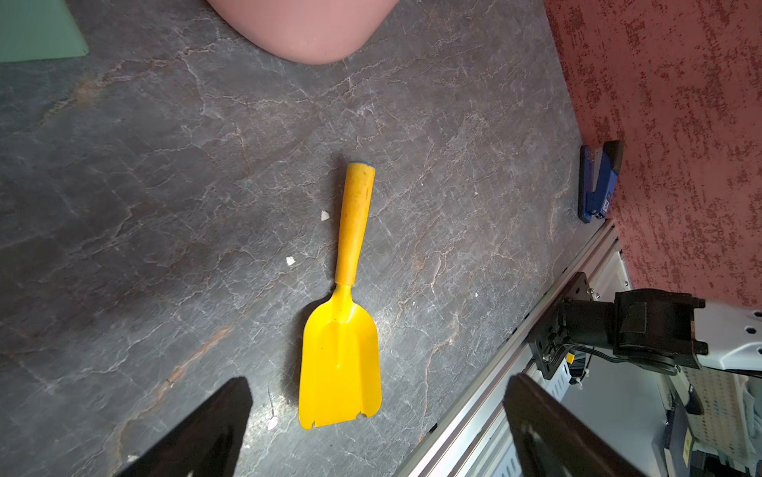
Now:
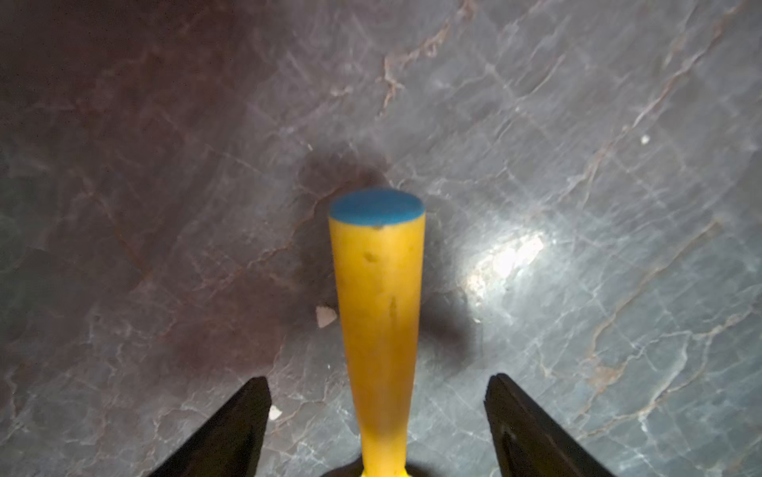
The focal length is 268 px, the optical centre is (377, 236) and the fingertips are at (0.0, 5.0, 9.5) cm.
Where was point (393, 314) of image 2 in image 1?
[366, 194]
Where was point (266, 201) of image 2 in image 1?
[311, 163]
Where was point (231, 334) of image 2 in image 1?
[281, 214]
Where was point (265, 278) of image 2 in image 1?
[303, 192]
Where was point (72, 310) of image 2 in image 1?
[199, 180]
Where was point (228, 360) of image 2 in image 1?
[276, 227]
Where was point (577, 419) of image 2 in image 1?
[412, 283]
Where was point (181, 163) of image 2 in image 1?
[282, 138]
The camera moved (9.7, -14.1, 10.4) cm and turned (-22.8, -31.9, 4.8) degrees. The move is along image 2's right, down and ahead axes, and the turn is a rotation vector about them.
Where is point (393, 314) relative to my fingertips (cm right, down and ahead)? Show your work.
Same point in image 1: (366, 194)
Lens distortion: small
With the camera's turn undone = (366, 194) rotated by (22.8, 31.9, -4.8) degrees = (534, 43)
Shift in y = 43 - 314 = -271 px
Pixels from centre = 43 - 236 = -193 px
Depth = (focal length * move down - pixels from centre * move ahead) / shift = (268 * (-14.1) - (-193) * 10.4) / (-271) = (-3778.8 - (-2007.2)) / (-271) = -1771.6 / (-271) = 6.5 cm
Right of the camera = (x - centre x) * depth / focal length = (393 - 377) * 6.5 / 268 = 0.4 cm
Down from the camera = (y - centre y) * depth / focal length = (314 - 236) * 6.5 / 268 = 1.9 cm
From the fingertips = (right, down, depth) - fingertips = (0.4, 1.9, 6.5) - (0.0, 5.0, 9.5) = (0.4, -3.1, -3.0) cm
Between the fingers? no
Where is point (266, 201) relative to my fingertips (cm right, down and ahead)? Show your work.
Same point in image 1: (311, 163)
Lens distortion: small
With the camera's turn undone = (311, 163) rotated by (22.8, 31.9, -4.8) degrees = (456, 22)
Shift in x = 456 - 266 = 190 px
Pixels from centre = 456 - 377 = 79 px
Depth = (focal length * move right - pixels from centre * move ahead) / shift = (268 * 9.7 - 79 * 10.4) / 190 = (2599.6 - 821.6) / 190 = 1778 / 190 = 9.4 cm
Right of the camera = (x - centre x) * depth / focal length = (266 - 377) * 9.4 / 268 = -3.9 cm
Down from the camera = (y - centre y) * depth / focal length = (201 - 236) * 9.4 / 268 = -1.2 cm
From the fingertips = (right, down, depth) - fingertips = (-3.9, -1.2, 9.4) - (0.0, 5.0, 9.5) = (-3.9, -6.2, -0.1) cm
Between the fingers? no
